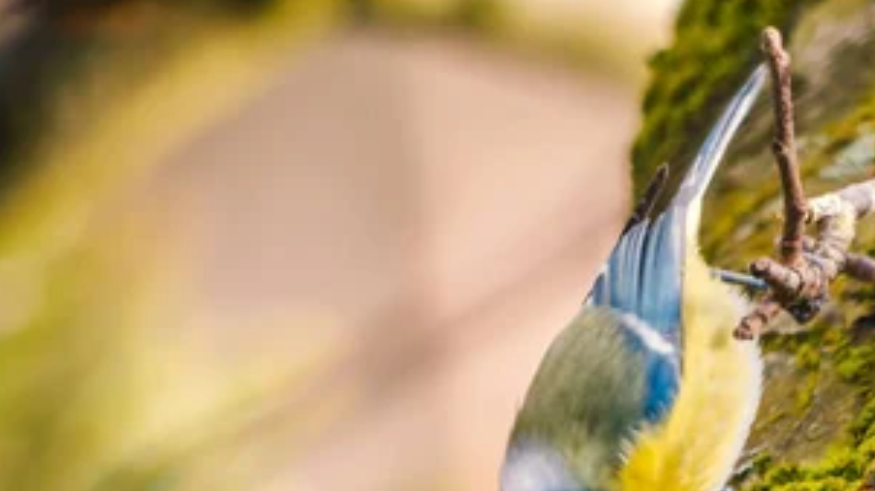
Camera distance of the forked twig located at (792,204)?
Approx. 0.489 m
